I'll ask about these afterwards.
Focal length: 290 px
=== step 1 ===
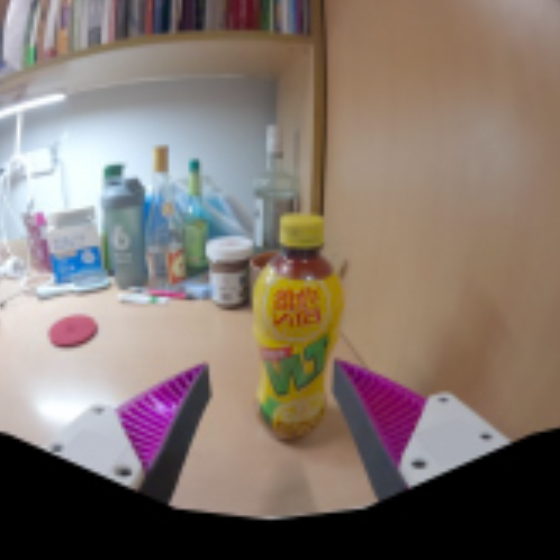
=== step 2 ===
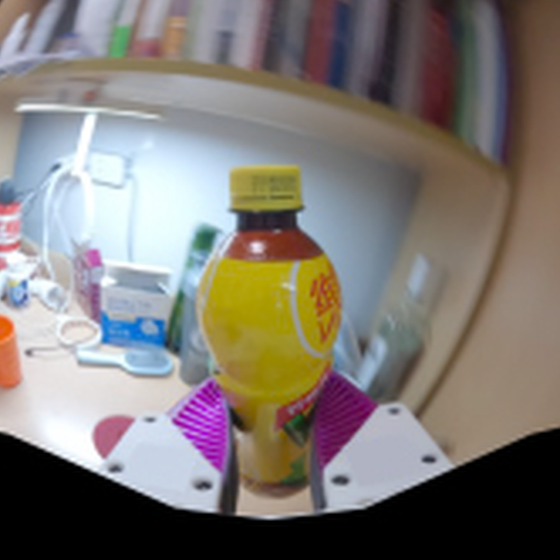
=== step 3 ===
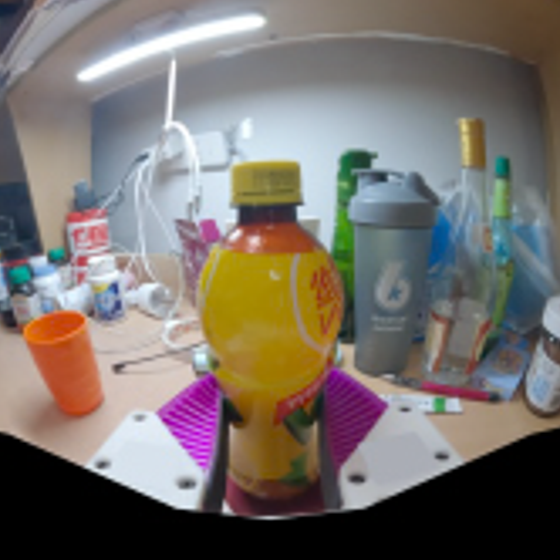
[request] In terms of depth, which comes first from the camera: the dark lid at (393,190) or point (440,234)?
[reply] The dark lid at (393,190).
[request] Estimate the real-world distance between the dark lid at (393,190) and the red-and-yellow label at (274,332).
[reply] 218 mm.
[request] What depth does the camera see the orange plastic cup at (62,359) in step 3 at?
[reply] 203 mm.
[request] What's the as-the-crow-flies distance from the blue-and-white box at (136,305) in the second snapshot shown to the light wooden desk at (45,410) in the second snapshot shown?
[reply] 255 mm.
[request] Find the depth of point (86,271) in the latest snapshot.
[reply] 506 mm.
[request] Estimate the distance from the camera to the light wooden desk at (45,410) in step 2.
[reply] 284 mm.
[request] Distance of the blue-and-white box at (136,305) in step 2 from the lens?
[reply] 471 mm.
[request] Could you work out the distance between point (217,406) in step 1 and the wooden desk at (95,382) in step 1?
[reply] 158 mm.
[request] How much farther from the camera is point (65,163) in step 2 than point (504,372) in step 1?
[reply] 362 mm.
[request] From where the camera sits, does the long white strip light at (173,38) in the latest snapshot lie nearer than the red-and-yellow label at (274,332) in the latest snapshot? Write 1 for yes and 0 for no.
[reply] 0
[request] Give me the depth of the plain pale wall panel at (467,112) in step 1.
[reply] 169 mm.
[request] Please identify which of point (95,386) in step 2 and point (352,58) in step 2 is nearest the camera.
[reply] Point (352,58) in step 2.
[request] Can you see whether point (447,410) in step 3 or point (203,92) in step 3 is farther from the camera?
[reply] Point (203,92) in step 3.
